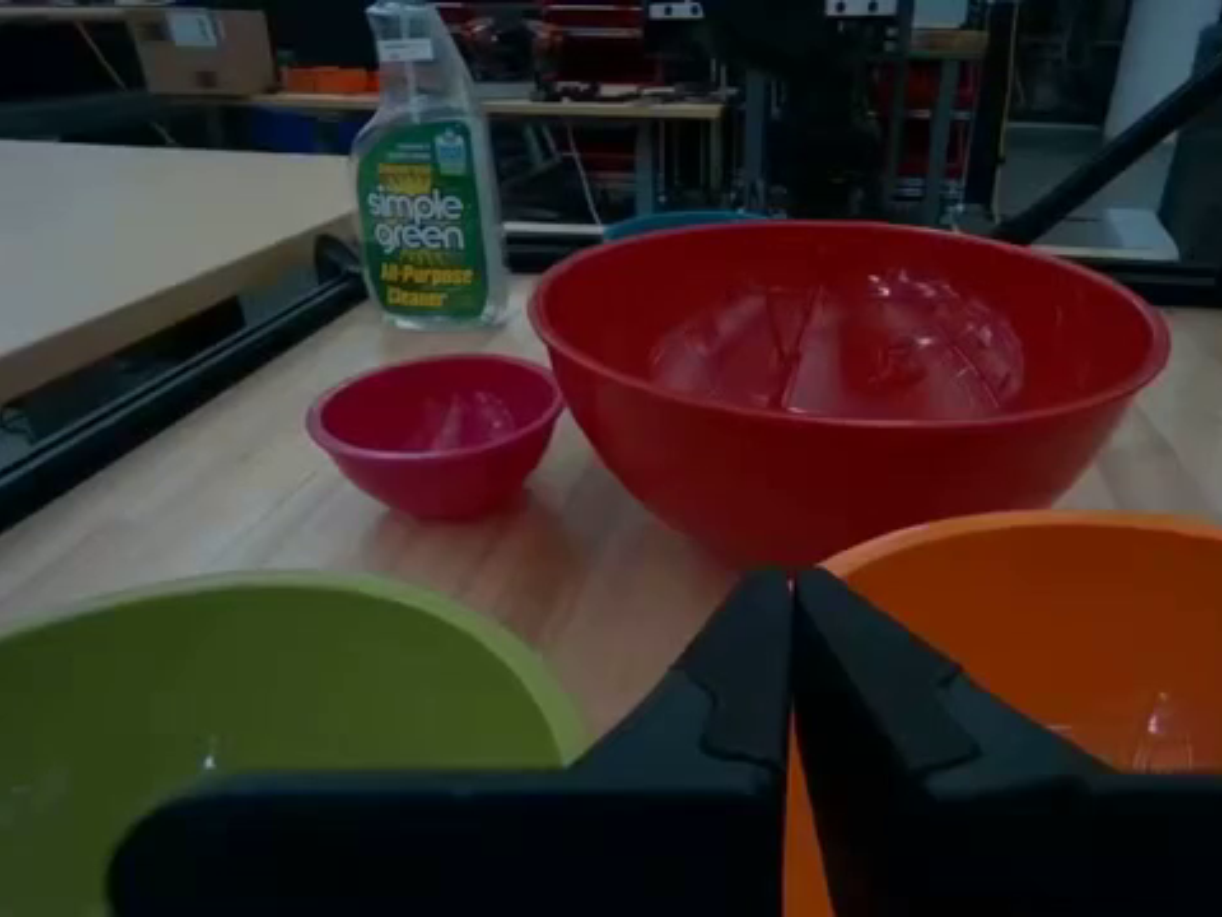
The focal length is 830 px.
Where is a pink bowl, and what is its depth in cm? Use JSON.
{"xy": [434, 424], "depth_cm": 43.3}
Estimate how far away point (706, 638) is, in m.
0.08
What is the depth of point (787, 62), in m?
0.52
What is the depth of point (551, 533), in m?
0.39
